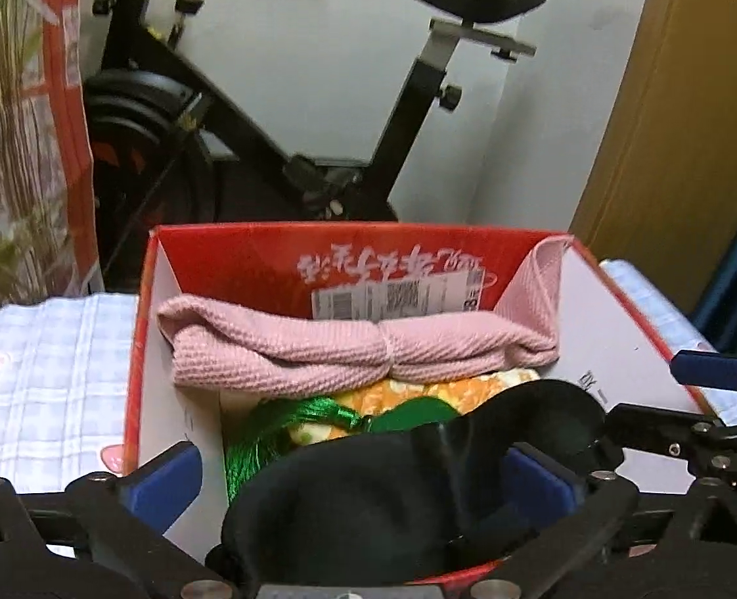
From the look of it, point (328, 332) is 287 mm from the camera.
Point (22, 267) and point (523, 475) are 779 mm apart.
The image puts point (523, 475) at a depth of 118 mm.
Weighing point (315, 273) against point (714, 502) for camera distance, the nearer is point (714, 502).
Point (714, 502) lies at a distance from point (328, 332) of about 233 mm.
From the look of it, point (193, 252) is 289 mm from the camera.
